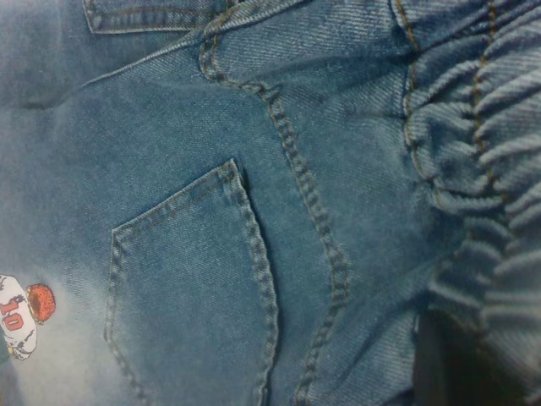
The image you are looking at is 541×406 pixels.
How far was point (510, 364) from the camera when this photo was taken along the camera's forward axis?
0.115 meters

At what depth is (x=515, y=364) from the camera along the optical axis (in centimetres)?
11.3
